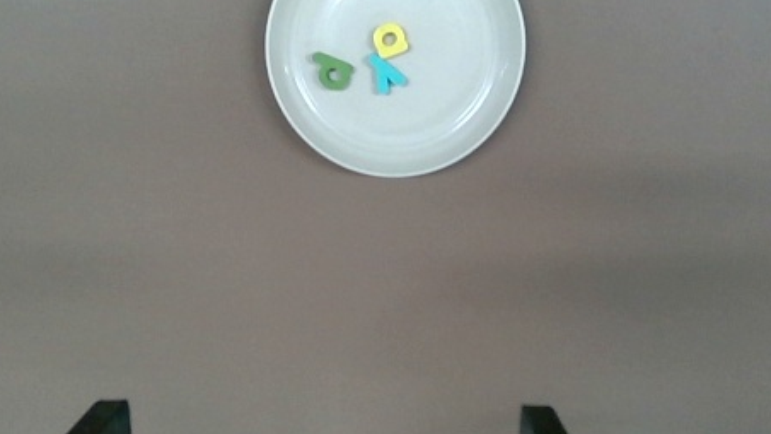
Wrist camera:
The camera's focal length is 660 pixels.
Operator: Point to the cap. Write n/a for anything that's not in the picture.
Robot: n/a
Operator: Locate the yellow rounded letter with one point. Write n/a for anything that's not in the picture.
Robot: (389, 41)
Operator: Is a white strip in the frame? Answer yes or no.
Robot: No.
